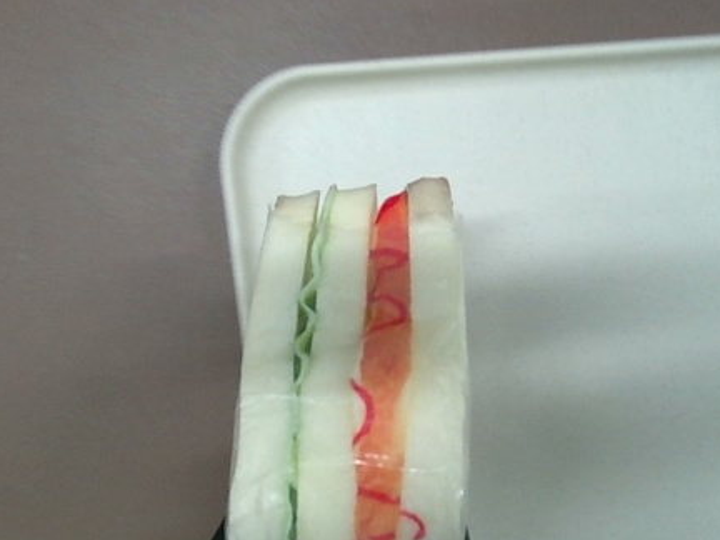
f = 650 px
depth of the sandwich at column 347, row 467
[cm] 11.8 cm.
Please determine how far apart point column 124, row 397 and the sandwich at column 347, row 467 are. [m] 0.170 m.
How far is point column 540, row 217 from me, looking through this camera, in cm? 24.4 cm.
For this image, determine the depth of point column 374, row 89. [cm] 24.1 cm.
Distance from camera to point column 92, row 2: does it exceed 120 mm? Yes.
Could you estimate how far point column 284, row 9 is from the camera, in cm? 24.3 cm.
